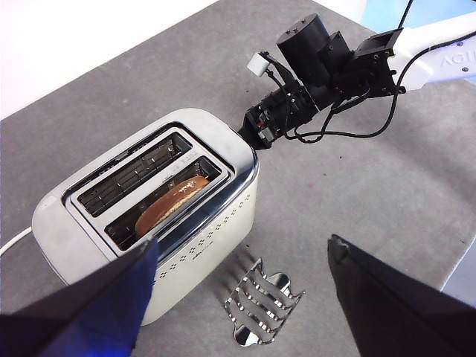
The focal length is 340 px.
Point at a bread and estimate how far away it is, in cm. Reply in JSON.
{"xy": [187, 189], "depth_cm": 38.5}
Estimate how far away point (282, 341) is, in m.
0.468
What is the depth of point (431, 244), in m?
0.548
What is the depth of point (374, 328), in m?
0.096
